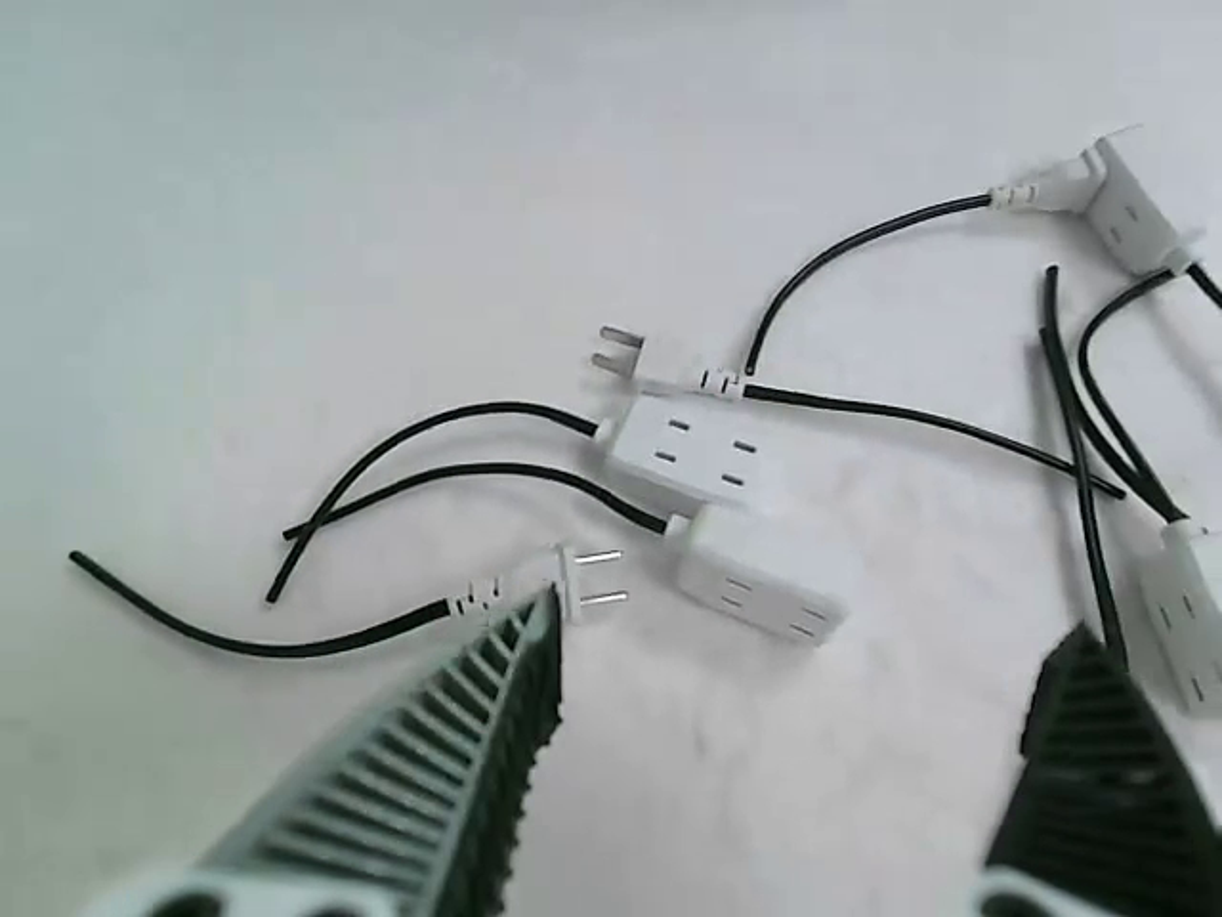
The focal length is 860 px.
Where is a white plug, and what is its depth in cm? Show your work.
Location: (1180, 577)
Edges: (1180, 522), (1180, 694)
Apparent span = 694 − 522 = 172 px
True span ≈ 4.7 cm
Distance = focal length × true span / apparent span = 860 × 4.7 / 172 = 23.5 cm
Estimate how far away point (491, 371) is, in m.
0.277
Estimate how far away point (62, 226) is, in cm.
29.5
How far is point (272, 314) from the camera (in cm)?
28.4
